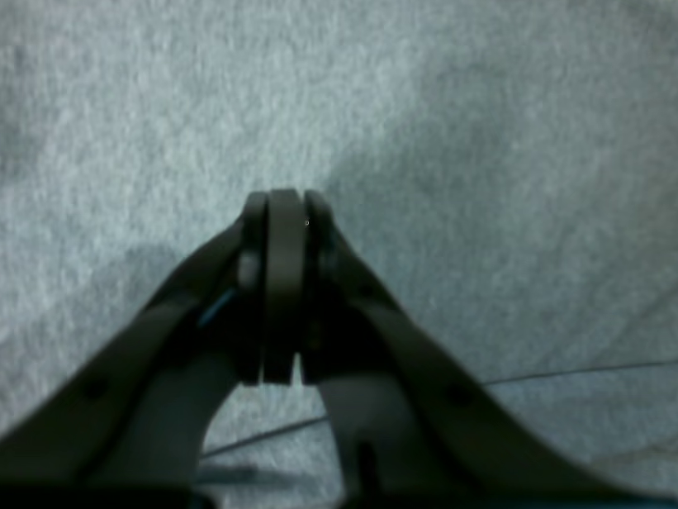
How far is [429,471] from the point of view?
0.202 ft

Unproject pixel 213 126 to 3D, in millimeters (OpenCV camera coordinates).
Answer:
(-53, -54, 183)

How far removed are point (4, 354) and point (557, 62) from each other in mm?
282

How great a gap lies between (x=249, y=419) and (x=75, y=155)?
13.0 centimetres

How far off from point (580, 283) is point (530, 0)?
14.3 centimetres

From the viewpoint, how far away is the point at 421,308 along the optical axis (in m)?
0.22

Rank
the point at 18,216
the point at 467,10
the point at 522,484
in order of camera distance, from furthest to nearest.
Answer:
the point at 467,10
the point at 18,216
the point at 522,484

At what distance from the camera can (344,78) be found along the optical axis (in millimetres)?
198

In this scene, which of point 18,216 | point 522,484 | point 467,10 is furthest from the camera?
point 467,10

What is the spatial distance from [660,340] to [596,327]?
45 mm

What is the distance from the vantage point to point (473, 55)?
21.8 cm

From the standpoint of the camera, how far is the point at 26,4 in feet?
0.50

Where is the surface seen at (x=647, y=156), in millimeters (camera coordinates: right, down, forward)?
(165, -53, 261)

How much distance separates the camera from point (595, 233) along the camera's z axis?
0.806 ft

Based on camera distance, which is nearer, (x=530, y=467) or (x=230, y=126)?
(x=530, y=467)

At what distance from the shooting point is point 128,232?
0.17 meters

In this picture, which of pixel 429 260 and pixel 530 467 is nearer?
pixel 530 467

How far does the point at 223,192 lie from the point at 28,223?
7.6 centimetres

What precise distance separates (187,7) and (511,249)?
0.18m

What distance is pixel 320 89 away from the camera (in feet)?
0.64

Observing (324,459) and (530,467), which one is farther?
(324,459)

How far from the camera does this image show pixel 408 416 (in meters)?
0.07

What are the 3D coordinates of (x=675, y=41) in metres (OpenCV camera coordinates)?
(0.182, -0.117, 0.261)
